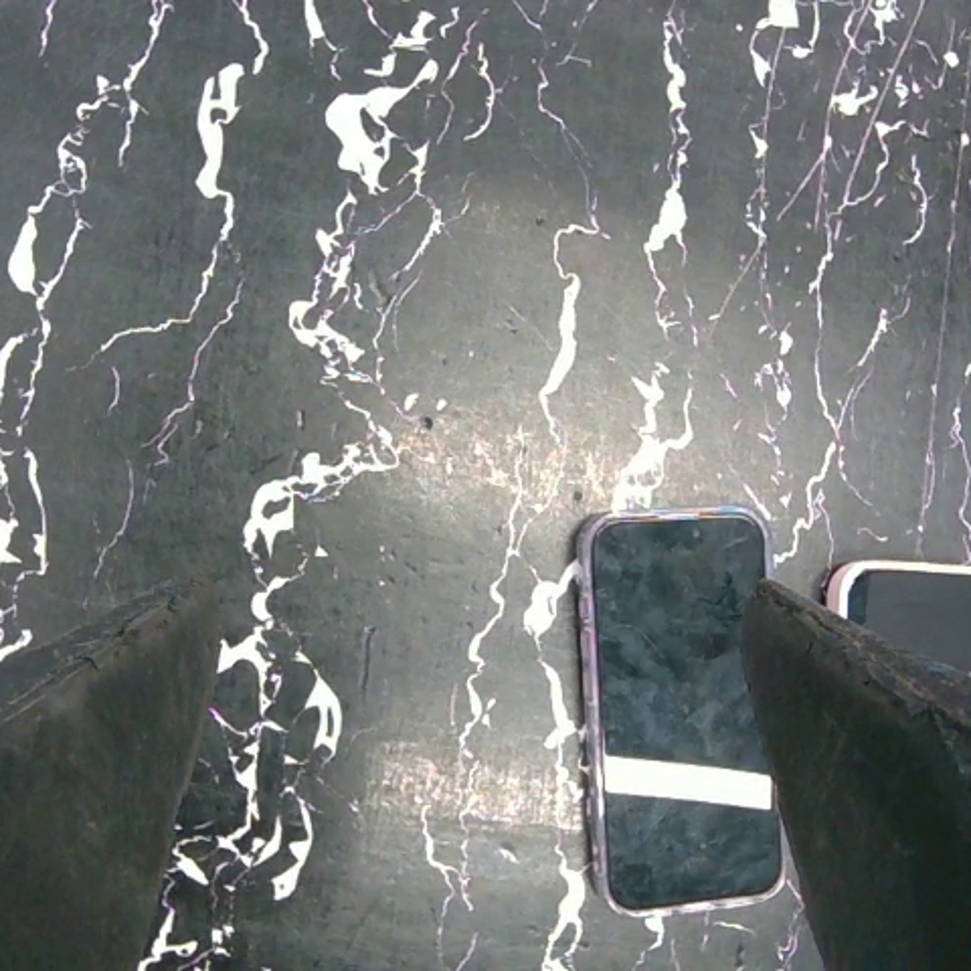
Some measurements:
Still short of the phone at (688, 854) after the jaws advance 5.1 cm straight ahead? no
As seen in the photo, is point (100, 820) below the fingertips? yes
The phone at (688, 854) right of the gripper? yes
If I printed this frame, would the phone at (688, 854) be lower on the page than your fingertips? yes
